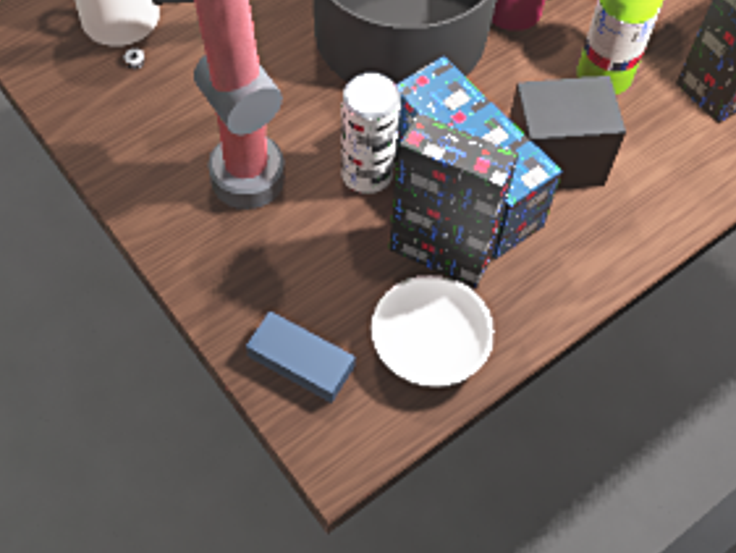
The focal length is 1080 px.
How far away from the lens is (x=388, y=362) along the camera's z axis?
38.34 inches

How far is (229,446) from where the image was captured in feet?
5.967

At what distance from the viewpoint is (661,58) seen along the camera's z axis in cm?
119.0

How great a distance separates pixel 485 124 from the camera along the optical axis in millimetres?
1016

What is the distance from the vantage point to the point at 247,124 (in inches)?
37.90

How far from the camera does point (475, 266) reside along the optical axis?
1012 millimetres
